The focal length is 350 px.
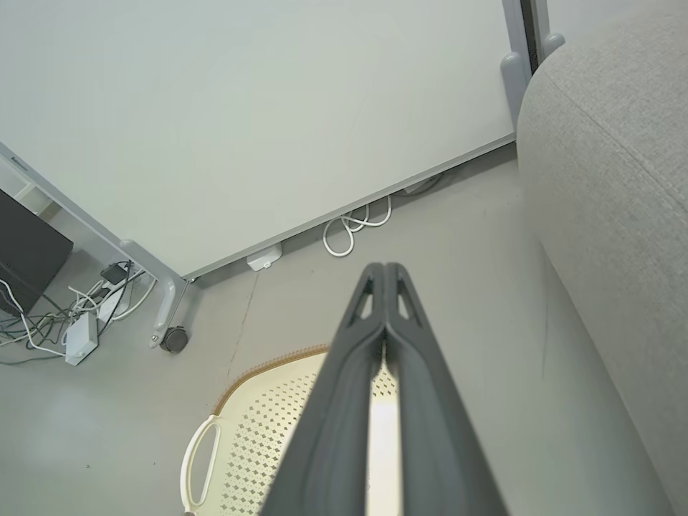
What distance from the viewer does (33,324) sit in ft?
5.050

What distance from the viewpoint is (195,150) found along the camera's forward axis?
741 millimetres

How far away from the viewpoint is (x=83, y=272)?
5.777ft

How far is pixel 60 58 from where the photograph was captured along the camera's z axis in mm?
624

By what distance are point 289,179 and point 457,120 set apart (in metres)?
0.377

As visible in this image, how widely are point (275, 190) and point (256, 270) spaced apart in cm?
26.9

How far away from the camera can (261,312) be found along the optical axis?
2.812ft

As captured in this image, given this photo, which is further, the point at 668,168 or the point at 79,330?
the point at 79,330

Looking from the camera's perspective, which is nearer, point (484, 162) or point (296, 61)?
point (296, 61)

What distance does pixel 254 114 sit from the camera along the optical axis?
0.688 m

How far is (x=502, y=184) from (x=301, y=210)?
463 millimetres

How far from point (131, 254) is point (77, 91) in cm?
39.4

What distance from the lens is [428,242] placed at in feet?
2.407

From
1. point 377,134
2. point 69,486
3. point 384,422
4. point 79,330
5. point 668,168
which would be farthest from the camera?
point 79,330

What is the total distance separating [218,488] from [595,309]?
49.8 centimetres

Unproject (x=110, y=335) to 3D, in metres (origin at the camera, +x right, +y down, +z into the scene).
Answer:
(-0.720, 0.241, 1.158)

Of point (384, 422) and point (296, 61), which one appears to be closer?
point (384, 422)

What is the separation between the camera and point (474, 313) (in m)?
0.573

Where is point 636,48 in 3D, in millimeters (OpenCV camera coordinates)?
(246, -178, 258)

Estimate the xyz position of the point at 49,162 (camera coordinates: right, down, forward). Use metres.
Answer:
(-0.597, -0.195, 0.762)

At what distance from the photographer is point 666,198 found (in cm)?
18.7

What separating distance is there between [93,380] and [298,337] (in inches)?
27.05

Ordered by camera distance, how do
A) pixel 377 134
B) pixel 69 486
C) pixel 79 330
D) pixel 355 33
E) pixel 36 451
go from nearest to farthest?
pixel 355 33
pixel 377 134
pixel 69 486
pixel 36 451
pixel 79 330
